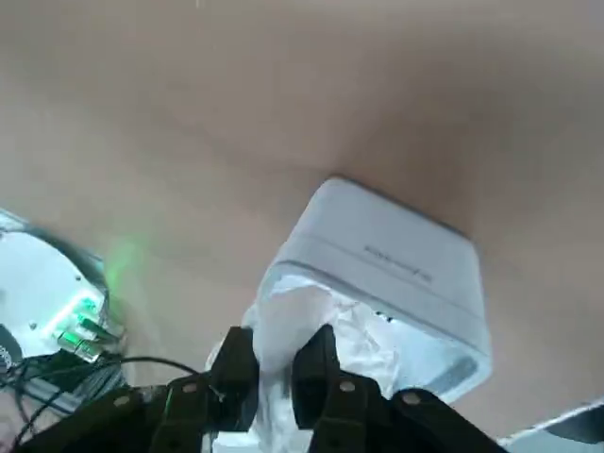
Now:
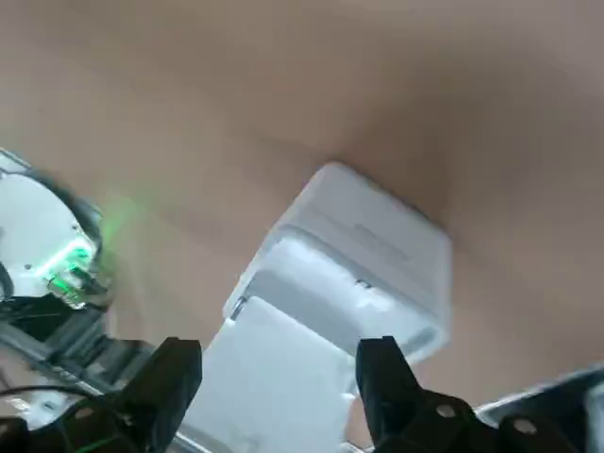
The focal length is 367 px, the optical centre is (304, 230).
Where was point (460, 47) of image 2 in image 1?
[457, 31]
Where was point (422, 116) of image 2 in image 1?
[424, 115]
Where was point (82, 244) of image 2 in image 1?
[88, 295]
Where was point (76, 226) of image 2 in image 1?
[80, 277]
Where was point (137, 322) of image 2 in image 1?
[156, 366]
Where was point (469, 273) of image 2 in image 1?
[503, 282]
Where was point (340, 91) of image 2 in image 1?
[328, 100]
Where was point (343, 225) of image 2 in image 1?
[351, 250]
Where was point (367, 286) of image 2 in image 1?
[388, 318]
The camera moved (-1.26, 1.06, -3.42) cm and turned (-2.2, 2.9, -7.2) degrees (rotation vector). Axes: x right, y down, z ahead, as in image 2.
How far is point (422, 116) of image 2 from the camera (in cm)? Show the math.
In image 1: (424, 115)
Lens distortion: small
With the camera's turn undone = (424, 115) rotated by (2.2, -2.9, 7.2) degrees = (419, 116)
Disparity in x = 419 - 422 = -3 px, too small to triangulate
Depth by eye: about 29.0 cm
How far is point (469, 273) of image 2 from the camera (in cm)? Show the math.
In image 1: (503, 282)
Lens distortion: small
With the camera's turn undone = (503, 282) rotated by (2.2, -2.9, 7.2) degrees = (472, 289)
Disparity in y = 289 - 273 = 16 px
Pixels from centre = 289 - 230 = 59 px
Depth = (focal length * move down - pixels from centre * move ahead) / disparity = (367 * 1.06 - 59 * (-3.42)) / 16 = (389.02 - (-201.78)) / 16 = 590.8 / 16 = 36.9 cm
